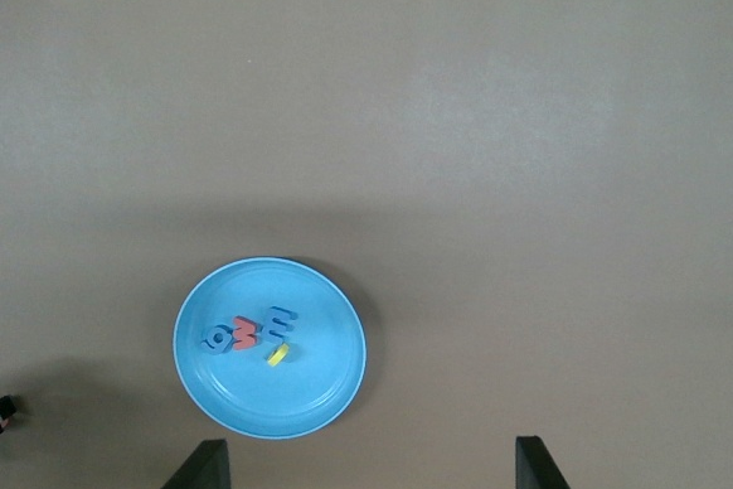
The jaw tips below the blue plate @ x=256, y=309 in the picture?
yes
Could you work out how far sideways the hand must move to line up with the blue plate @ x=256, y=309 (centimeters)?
14.2 centimeters left
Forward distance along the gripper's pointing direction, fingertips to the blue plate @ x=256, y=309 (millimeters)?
about 346 millimeters
